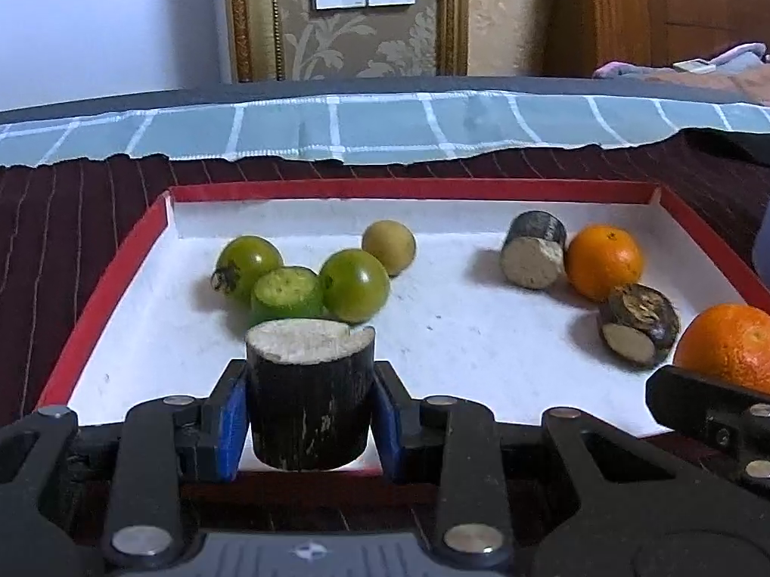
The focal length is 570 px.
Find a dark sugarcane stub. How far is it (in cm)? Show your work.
Location: (309, 395)
Edge pixels: (249, 394), (370, 394)
Span in pixels = 370 - 249 = 121 px
Actual span: about 2.9 cm
Depth = focal length * actual span / span in pixels = 570 * 2.9 / 121 = 13.7 cm
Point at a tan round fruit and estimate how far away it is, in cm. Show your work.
Location: (389, 247)
Edge pixels: (370, 224), (411, 263)
Span in pixels = sqrt((411 - 370)^2 + (263 - 224)^2) = 57 px
Actual span: about 2.9 cm
Depth = focal length * actual span / span in pixels = 570 * 2.9 / 57 = 29.0 cm
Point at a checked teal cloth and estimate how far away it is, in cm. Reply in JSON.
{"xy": [315, 125], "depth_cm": 50.6}
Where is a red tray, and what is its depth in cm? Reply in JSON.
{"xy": [104, 287], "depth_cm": 24.7}
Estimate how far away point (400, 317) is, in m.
0.270
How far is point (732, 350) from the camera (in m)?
0.128
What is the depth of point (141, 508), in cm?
6.7
